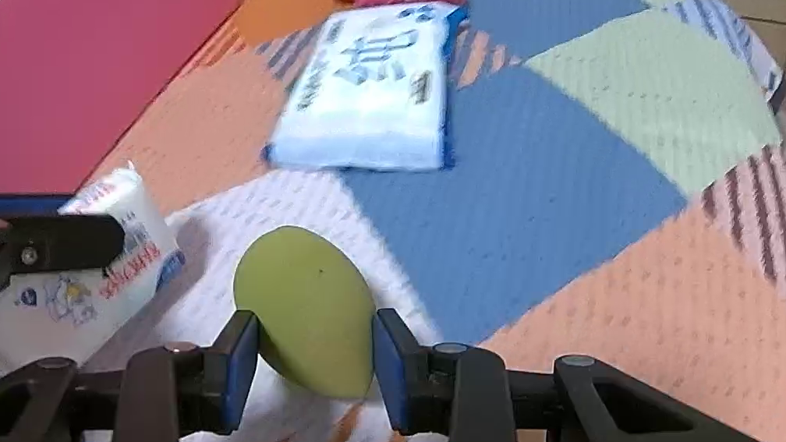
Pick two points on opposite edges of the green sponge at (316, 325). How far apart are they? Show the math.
Actual size ≈ 4.9 cm
Edge pixels: (269, 232), (354, 397)
Apparent size = √((354 - 269)² + (397 - 232)²) = 186 px
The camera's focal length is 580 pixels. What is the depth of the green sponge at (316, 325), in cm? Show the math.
Distance from the camera = focal length · actual size / apparent size = 580 · 4.9 / 186 = 15.3 cm
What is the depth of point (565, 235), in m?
0.203
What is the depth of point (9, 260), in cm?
14.3
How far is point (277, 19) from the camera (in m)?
0.381
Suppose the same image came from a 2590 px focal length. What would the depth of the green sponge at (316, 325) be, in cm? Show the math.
Distance from the camera = focal length · actual size / apparent size = 2590 · 4.9 / 186 = 68.2 cm
